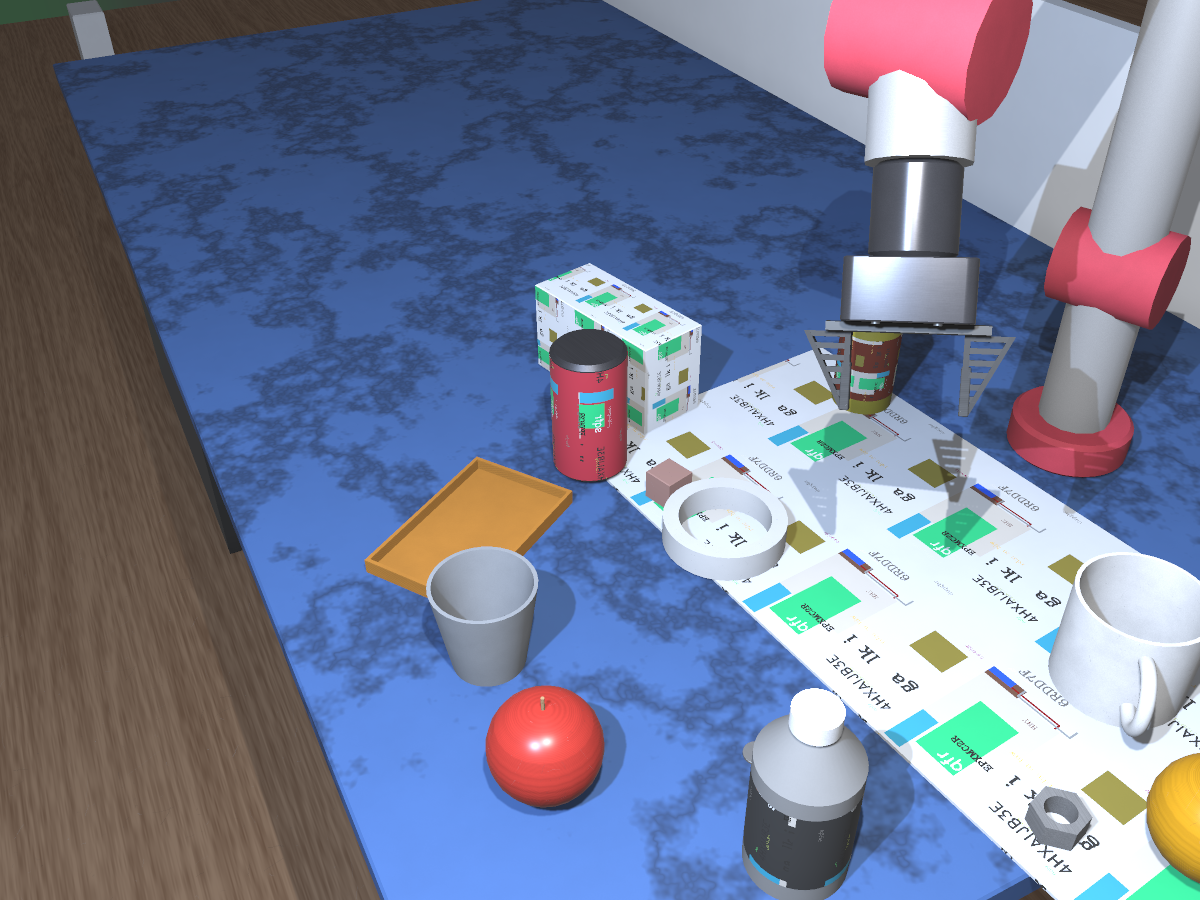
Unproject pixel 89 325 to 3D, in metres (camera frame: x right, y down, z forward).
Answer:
(-1.138, -0.278, 2.566)

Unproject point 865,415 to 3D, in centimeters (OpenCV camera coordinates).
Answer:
(25.2, -3.3, 109.1)

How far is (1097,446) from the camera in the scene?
99.6 cm

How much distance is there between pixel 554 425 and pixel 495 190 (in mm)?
616

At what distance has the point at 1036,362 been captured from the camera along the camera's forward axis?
116.8 centimetres

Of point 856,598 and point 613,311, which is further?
point 613,311

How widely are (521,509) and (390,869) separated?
34.8cm

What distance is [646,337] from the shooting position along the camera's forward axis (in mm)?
1032

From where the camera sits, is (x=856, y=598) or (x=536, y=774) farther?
(x=856, y=598)

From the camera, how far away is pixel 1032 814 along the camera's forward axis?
0.722m

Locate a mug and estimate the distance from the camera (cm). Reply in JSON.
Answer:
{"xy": [1119, 660], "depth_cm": 76.1}

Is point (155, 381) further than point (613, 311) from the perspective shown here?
Yes

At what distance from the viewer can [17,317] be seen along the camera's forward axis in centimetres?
259.7

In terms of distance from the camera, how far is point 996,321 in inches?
48.55

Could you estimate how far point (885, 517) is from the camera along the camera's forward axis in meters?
0.972

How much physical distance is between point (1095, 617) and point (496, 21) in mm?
1692

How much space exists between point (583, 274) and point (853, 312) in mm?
515

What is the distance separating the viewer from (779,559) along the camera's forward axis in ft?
3.048
